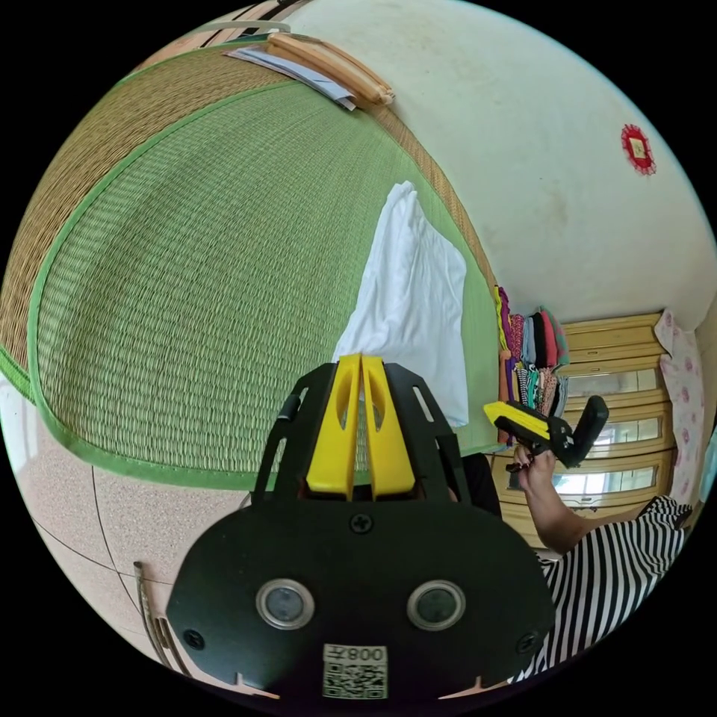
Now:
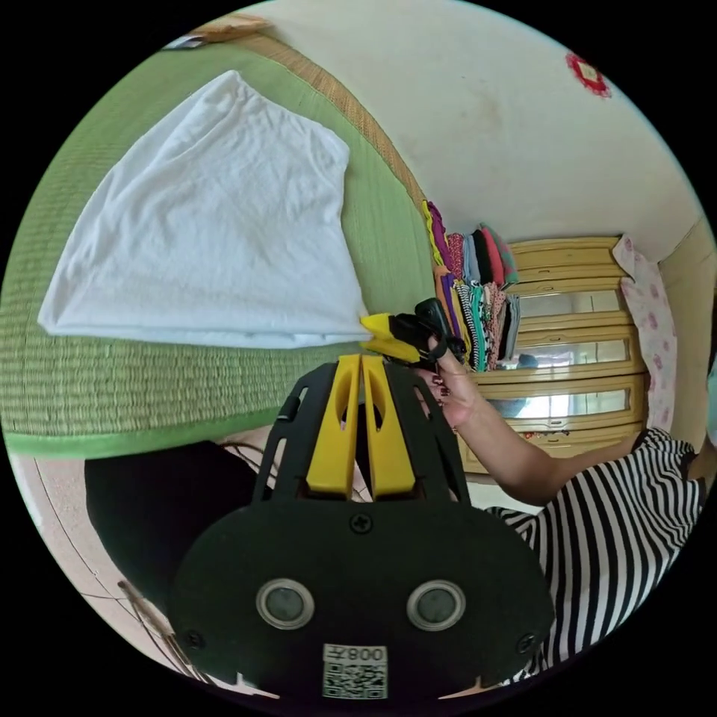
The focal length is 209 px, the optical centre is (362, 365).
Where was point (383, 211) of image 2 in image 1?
[474, 313]
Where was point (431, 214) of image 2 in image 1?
[501, 299]
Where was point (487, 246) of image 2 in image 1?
[544, 327]
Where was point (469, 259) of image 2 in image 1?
[527, 340]
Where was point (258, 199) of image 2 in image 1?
[426, 332]
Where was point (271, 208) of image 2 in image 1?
[431, 339]
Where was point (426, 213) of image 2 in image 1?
[497, 299]
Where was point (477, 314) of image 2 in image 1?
[531, 396]
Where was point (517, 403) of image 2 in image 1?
[554, 479]
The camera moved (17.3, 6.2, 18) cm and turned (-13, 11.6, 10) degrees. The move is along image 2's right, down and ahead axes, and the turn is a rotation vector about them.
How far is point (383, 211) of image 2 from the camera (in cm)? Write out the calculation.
In image 1: (474, 313)
Lens distortion: too large to triangulate
Depth ≈ 59.1 cm
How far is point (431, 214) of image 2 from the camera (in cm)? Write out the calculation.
In image 1: (501, 299)
Lens distortion: too large to triangulate
Depth ≈ 117.0 cm
